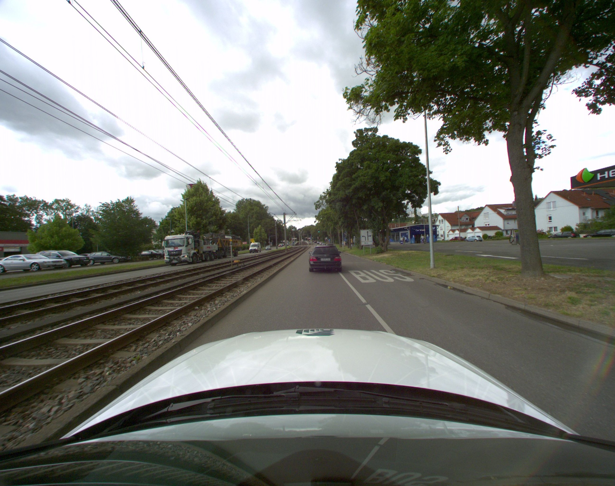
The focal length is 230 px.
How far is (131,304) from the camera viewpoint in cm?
624

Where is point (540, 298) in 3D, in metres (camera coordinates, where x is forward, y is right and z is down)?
(5.07, 5.03, 1.24)

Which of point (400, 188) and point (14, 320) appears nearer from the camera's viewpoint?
point (14, 320)

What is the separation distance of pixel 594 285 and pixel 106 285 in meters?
15.5

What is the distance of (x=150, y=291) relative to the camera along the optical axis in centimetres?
768

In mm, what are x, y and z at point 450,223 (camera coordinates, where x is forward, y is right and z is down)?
(79961, 48096, -6170)

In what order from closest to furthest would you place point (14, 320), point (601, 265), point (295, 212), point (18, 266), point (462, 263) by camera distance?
point (14, 320), point (601, 265), point (462, 263), point (18, 266), point (295, 212)

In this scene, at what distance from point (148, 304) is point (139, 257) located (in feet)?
94.3

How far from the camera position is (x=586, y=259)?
9.33m

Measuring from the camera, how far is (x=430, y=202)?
10.9m

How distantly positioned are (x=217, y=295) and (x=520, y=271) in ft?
29.0

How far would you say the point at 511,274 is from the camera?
7.04 m

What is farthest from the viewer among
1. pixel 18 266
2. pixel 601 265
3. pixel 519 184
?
pixel 18 266

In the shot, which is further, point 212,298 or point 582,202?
point 582,202

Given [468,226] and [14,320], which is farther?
[468,226]

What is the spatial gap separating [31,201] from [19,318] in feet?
312

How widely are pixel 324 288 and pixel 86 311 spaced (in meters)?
6.15

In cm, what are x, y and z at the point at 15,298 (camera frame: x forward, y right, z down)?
(825, -1063, 203)

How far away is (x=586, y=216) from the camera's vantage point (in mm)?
45361

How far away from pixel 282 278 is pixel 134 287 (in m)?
6.00

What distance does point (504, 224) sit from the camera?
6186 centimetres

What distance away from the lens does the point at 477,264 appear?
982 cm

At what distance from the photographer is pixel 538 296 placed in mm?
5169
